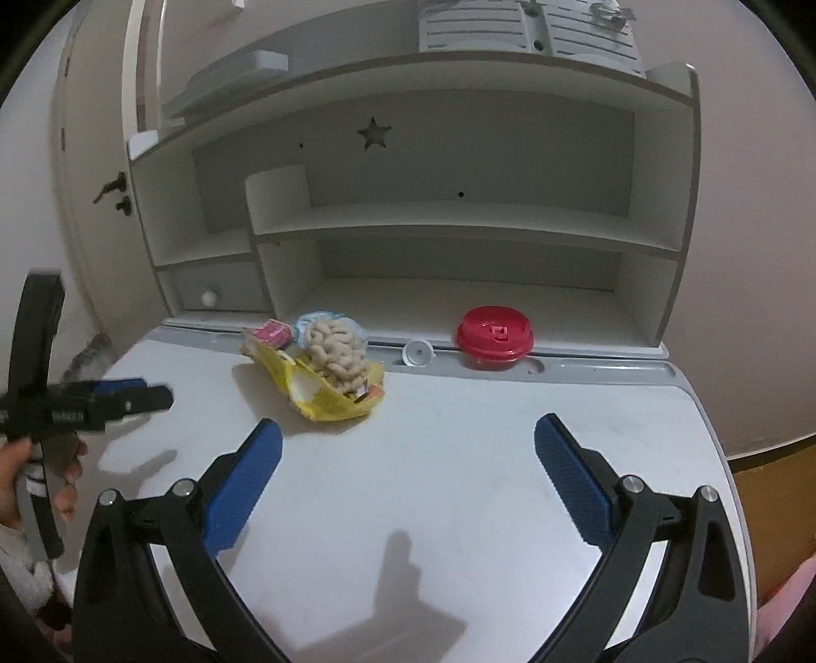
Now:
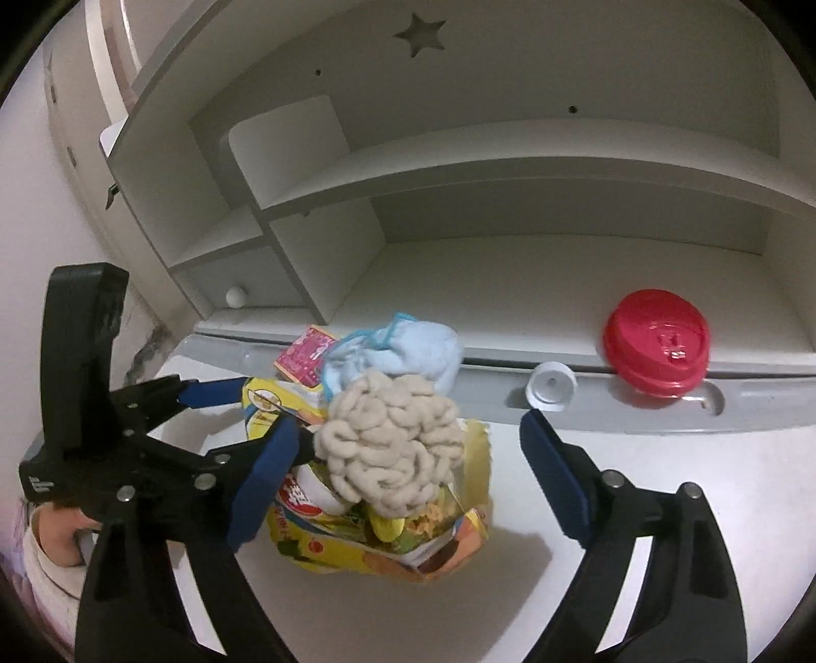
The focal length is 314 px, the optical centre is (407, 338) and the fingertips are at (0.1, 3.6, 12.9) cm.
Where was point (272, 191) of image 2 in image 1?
[263, 224]
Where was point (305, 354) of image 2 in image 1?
[266, 333]
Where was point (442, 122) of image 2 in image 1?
[375, 196]
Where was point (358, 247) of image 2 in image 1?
[305, 276]
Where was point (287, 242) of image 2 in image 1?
[265, 261]
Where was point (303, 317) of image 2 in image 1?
[262, 318]
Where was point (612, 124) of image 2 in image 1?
[482, 205]
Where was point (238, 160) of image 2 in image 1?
[248, 200]
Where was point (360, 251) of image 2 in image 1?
[306, 279]
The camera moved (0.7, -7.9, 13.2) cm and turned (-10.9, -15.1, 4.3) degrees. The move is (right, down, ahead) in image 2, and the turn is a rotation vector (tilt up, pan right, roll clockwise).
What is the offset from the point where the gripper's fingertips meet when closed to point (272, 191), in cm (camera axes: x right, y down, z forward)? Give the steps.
Same point in image 1: (263, 224)
Lens distortion: too large to triangulate
Depth by eye ≈ 21.3 cm
Right of the camera ≈ -10.7 cm
Down from the camera ≈ -11.7 cm
Offset = (right, down, depth) − fingertips = (-10.7, -11.7, 21.3) − (0.1, 3.6, 12.9) = (-10.8, -15.3, 8.4) cm
If I closed now, would that point be between the fingertips? no
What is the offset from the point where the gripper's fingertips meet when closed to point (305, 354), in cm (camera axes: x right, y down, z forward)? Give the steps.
Same point in image 1: (266, 333)
Lens distortion: small
With the camera's turn undone = (266, 333) rotated by (10.9, 15.1, -4.3) degrees = (353, 282)
Parallax in y = 282 − 354 = -72 px
Pixels from centre = 282 − 338 = -56 px
Depth = (focal length × move down − pixels from centre × move ahead) / parallax = (314 × (-7.9) − (-56) × 13.2) / (-72) = (-2480.6 − (-739.2)) / (-72) = -1741.4 / (-72) = 24.2 cm
Right of the camera ≈ -8.1 cm
Down from the camera ≈ 1.3 cm
Offset = (right, down, depth) − fingertips = (-8.1, 1.3, 24.2) − (0.1, 3.6, 12.9) = (-8.2, -2.3, 11.3) cm
If I closed now, would that point be between the fingertips? no
